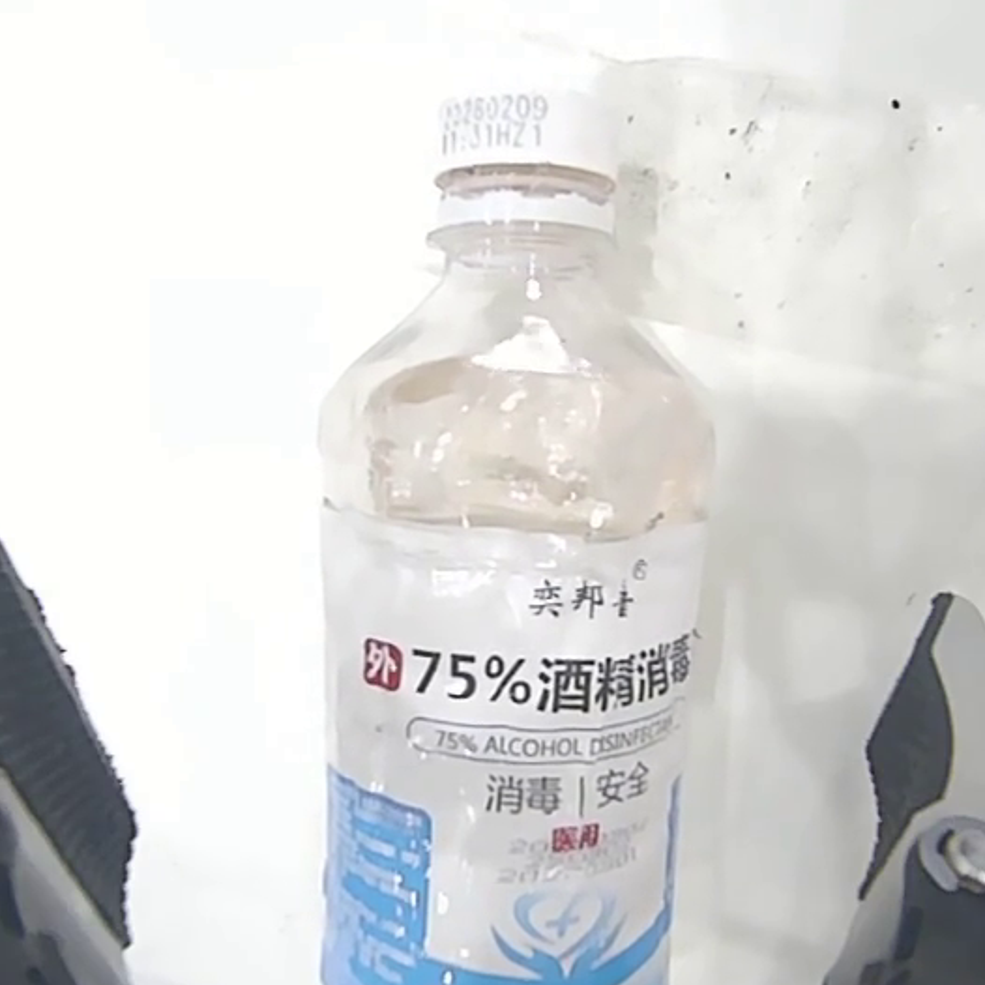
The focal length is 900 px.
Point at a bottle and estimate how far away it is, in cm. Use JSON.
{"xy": [514, 452], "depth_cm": 13.0}
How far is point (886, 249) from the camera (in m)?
0.161
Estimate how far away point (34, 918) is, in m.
0.083
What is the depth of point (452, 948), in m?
0.137
